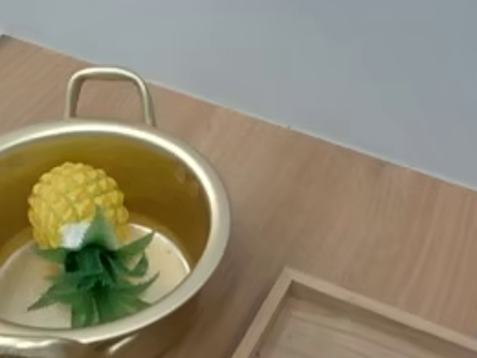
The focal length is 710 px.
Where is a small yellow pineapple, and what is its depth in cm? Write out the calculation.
Position in the image: (68, 191)
Endpoints: (29, 211), (124, 196)
Size in the image = √((124 − 29)² + (211 − 196)²) = 96 px
Real size ≈ 5.4 cm
Depth = focal length × real size ÷ size in the image = 710 × 5.4 ÷ 96 = 39.9 cm
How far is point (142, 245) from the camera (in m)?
0.418
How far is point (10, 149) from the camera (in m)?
0.416
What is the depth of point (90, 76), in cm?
43.3
